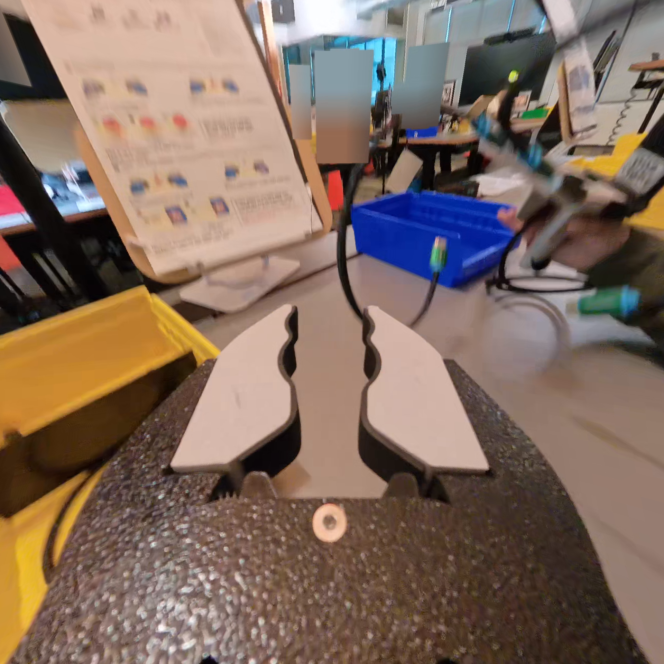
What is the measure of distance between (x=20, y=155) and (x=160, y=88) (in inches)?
14.00

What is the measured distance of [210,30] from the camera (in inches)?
17.05

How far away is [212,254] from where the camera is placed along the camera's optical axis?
0.424 m

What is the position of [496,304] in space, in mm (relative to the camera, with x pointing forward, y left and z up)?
(464, -274, 46)

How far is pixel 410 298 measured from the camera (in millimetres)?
497

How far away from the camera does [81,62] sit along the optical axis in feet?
1.171

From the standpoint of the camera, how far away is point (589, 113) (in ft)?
3.221

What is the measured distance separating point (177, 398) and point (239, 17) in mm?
662

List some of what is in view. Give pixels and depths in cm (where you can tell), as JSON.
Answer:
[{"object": "instruction board", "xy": [180, 144], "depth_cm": 40.8}, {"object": "blue bin", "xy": [431, 233]}, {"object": "yellow bin", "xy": [90, 359], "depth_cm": 35.0}]

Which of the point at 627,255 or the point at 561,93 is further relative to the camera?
the point at 561,93

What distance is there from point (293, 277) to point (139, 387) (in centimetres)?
37.5

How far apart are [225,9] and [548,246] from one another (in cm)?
60.7

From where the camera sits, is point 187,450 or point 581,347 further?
point 581,347

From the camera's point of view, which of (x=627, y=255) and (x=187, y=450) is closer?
(x=187, y=450)

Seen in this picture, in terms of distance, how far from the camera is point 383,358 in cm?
9.3

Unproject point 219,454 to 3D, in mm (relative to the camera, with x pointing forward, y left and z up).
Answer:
(64, 26, -28)

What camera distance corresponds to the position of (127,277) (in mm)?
2249

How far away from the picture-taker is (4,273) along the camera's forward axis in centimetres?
165.1
